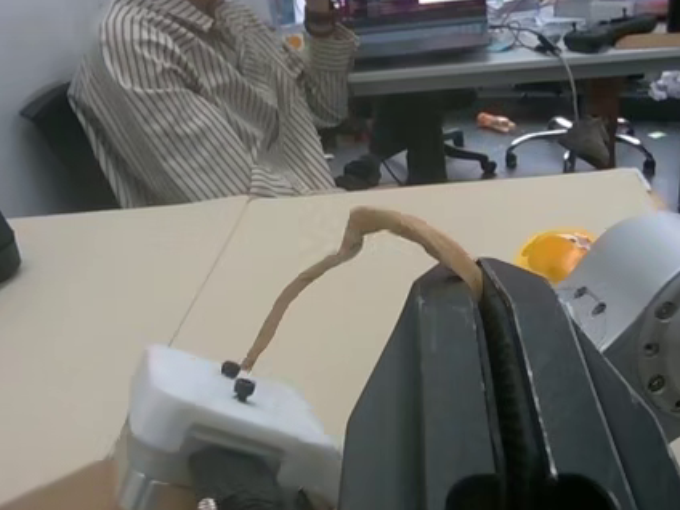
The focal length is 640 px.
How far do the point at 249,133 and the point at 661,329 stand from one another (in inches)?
33.29

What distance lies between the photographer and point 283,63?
1040mm

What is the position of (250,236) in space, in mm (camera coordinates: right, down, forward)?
(-97, -20, 713)

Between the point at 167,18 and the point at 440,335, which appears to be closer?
the point at 440,335

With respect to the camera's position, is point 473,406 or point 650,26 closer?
point 473,406

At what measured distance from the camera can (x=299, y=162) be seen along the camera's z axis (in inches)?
40.70

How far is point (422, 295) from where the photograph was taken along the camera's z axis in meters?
0.080

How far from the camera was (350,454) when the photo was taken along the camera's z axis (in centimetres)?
6.5

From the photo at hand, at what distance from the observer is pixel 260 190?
3.018 feet

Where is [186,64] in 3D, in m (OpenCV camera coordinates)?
(-0.210, -0.262, 0.886)

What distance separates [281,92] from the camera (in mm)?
1028

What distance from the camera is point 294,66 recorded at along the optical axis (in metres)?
1.085

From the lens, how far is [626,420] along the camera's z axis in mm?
63

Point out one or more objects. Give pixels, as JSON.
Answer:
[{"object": "twisted-cord handle", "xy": [353, 238]}]

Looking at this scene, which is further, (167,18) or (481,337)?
(167,18)

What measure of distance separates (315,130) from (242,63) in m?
0.170

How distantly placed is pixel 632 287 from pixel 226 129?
0.793m
